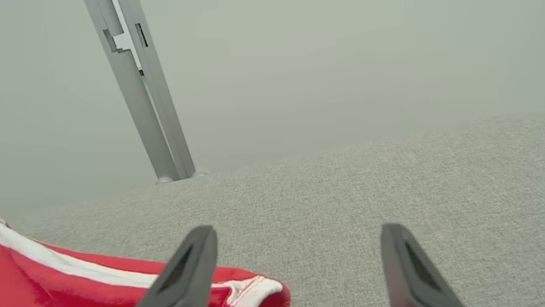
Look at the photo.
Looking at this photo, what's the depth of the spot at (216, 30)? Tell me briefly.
Its depth is about 67.2 centimetres.
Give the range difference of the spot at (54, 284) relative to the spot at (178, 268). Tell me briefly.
The spot at (54, 284) is 16.4 centimetres farther back.
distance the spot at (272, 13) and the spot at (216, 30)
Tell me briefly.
Best guess: 9.0 centimetres.
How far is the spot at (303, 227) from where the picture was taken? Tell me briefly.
It's about 31.3 centimetres away.
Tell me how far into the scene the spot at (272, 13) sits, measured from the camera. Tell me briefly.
66.4 centimetres from the camera.
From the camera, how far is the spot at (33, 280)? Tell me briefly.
27.1 centimetres, roughly.
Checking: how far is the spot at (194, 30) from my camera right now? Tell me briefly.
About 67.1 centimetres from the camera.
